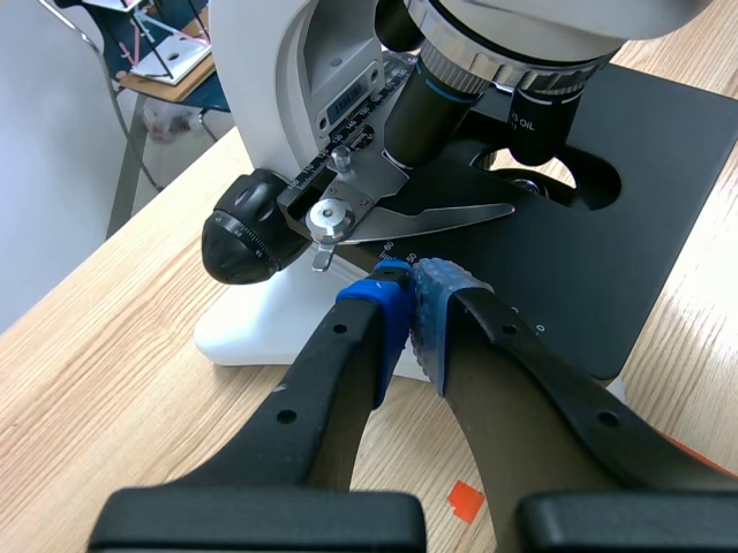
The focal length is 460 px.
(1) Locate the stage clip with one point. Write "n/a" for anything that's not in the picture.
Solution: 432,218
